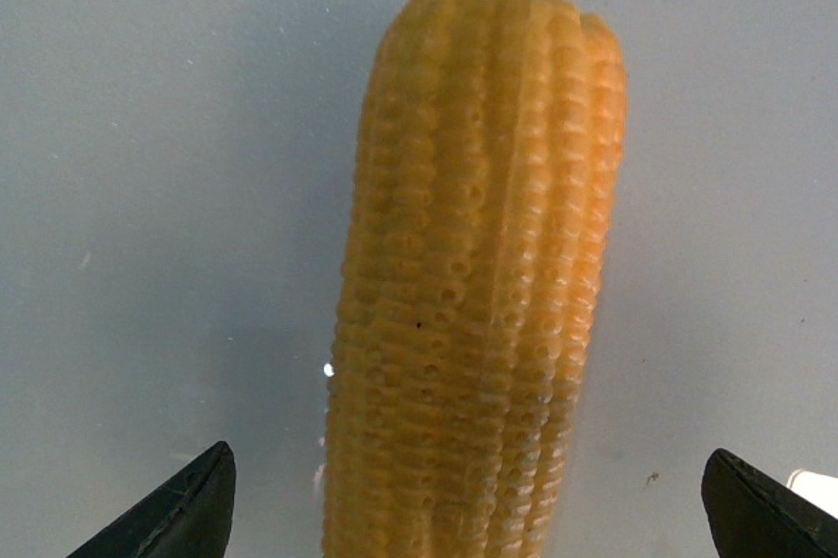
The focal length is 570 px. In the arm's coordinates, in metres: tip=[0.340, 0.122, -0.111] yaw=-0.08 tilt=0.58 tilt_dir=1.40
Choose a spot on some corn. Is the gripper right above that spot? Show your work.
Corn: at (471, 318)
Where the gripper would land: (466, 466)
Error right in the picture ≈ -0.001 m
Error up in the picture ≈ 0.025 m
Picture right, in the arm's axes = (cos(yaw), sin(yaw)) = (cos(-0.08), sin(-0.08)) = (0.997, -0.080)
Picture up, in the arm's axes = (-sin(yaw), cos(yaw)) = (0.080, 0.997)
Move = error right × picture right + error up × picture up = -0.001 × (0.997, -0.080) + 0.025 × (0.080, 0.997) = (0.001, 0.025) m
Goal = tip + move = (0.340, 0.122) + (0.001, 0.025) = (0.341, 0.147) m
Distance to move = √(0.001² + 0.025²) = 0.025 m
Lined up (within 0.02 m)? 0.025 ≥ 0.02, so no
